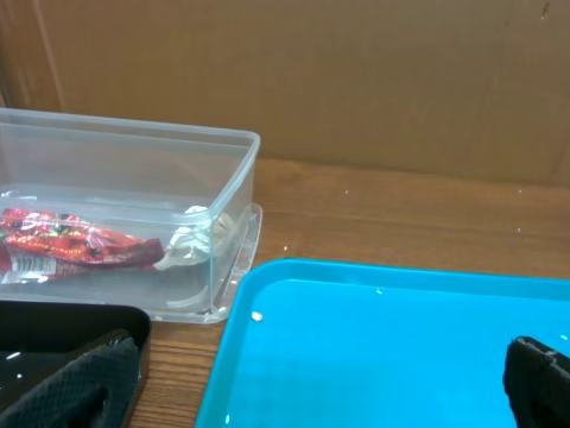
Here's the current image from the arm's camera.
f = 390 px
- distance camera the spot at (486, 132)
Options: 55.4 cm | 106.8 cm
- 55.4 cm
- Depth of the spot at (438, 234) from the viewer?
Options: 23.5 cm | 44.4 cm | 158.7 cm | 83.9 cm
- 44.4 cm
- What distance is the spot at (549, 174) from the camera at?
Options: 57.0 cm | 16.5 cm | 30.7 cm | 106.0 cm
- 57.0 cm
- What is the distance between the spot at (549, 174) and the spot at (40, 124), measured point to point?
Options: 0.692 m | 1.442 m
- 0.692 m
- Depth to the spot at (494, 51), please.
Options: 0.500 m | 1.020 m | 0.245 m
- 0.500 m
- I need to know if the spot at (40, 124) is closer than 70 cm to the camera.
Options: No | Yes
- Yes
